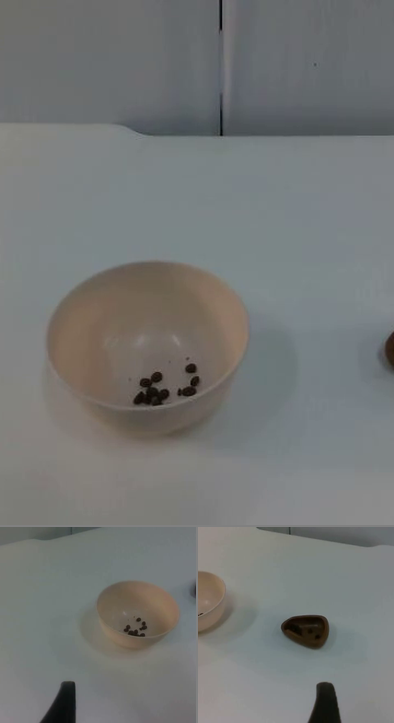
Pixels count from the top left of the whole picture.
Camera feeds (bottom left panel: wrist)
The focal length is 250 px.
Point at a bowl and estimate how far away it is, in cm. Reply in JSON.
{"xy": [137, 614], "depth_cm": 52.7}
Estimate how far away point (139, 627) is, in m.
0.505
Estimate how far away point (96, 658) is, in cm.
46.3
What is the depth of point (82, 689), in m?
0.424
